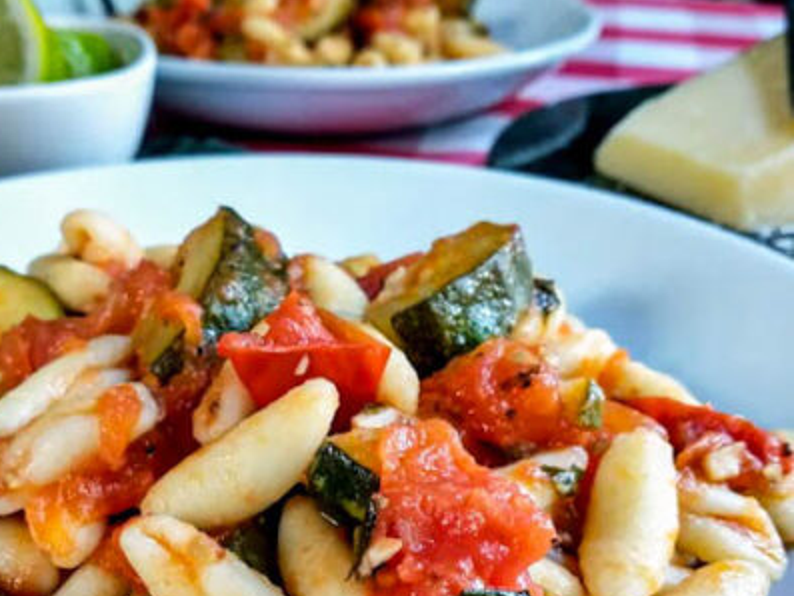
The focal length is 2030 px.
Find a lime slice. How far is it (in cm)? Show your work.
Position in the image: (85, 53)
Opposite edges: (55, 41), (121, 65)
Span in pixels = √((121 - 55)² + (65 - 41)²) = 70 px
Physical span ≈ 1.5 cm
Depth = focal length · physical span / span in pixels = 2030 · 1.5 / 70 = 43.5 cm
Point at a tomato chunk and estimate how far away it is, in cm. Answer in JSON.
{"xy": [445, 537], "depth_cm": 25.1}
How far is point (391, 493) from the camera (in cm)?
25.1
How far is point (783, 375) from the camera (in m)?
0.310
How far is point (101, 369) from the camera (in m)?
0.281
